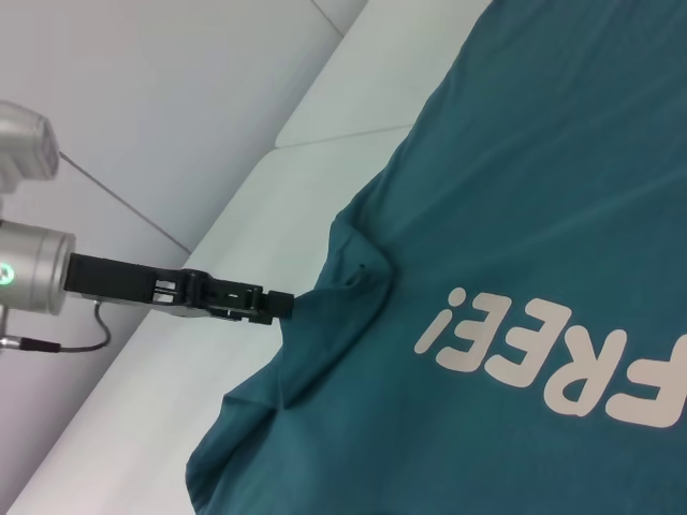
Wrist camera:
**Estimate the true distance between the spot at (567, 174) and the spot at (517, 167).**
46 mm

**Depth estimate for the spot at (337, 400), please.**
439 mm

**How far is the spot at (288, 60) from the spot at (337, 400)?**
636 mm

**Check whether the spot at (288, 60) lies at a greater depth than the spot at (517, 167). Return a boolean.**
true

**How far away from the viewer does the spot at (193, 220) sit?**
896 mm

**Camera distance of the spot at (147, 229)?**
863 mm

**Is the spot at (465, 161) nearer to the point the photo was taken from than the spot at (567, 174)? Return a boolean.**
false

